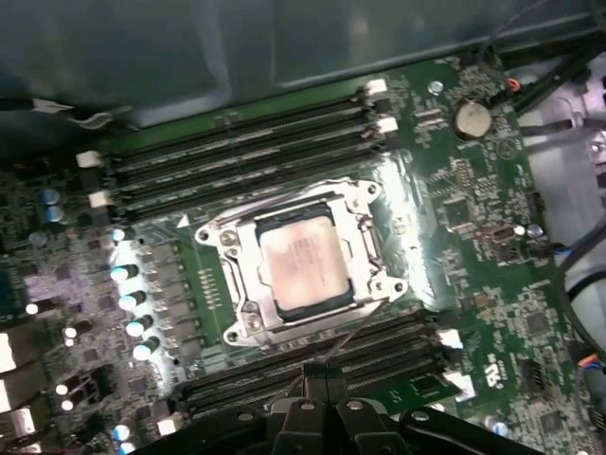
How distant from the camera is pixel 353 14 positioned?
0.15m

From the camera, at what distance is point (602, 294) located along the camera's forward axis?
23.5 cm

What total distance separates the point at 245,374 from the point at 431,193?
142 mm

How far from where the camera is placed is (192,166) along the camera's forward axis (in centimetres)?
19.7

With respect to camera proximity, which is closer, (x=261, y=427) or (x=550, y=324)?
(x=261, y=427)

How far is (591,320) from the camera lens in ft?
0.77

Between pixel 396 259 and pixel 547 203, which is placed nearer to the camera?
pixel 396 259

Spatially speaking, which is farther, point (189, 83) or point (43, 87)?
point (189, 83)

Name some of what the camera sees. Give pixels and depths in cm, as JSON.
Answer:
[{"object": "cpu cover", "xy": [244, 289], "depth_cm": 19.7}]

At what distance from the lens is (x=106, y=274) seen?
0.19 metres

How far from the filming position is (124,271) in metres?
0.19

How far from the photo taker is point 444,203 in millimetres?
212

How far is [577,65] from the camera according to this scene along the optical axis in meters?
0.23

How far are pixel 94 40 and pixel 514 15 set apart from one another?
7.30 inches

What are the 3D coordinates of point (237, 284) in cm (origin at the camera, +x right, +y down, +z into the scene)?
(-3.3, 2.8, 19.8)

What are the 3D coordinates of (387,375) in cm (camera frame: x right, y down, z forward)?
(4.7, 7.8, 20.3)

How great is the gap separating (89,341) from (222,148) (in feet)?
0.40
